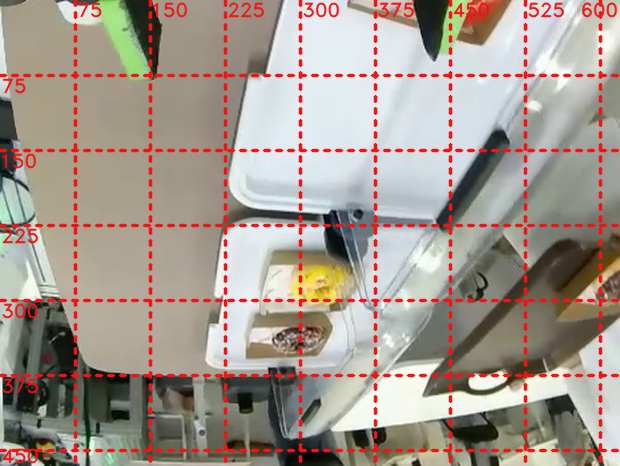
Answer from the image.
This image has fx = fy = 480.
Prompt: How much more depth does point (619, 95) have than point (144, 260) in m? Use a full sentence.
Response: The offset in depth of point (619, 95) relative to point (144, 260) is 0.97m.

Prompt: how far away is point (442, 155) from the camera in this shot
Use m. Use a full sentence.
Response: The camera sees point (442, 155) at a depth of 0.56m.

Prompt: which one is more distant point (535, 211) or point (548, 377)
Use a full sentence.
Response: Out of point (535, 211) and point (548, 377), the one further from the camera is point (548, 377).

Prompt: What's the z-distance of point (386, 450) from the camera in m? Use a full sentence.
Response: From the viewpoint of this photo, point (386, 450) is 3.97m away.

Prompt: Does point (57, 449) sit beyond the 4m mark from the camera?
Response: no

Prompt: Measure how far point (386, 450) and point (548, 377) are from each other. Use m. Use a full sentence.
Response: Measured point to point, point (386, 450) and point (548, 377) are 2.84m apart.

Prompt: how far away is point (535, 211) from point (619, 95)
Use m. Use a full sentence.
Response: In the real scene, point (619, 95) and point (535, 211) are separated by 1.29m, point to point.

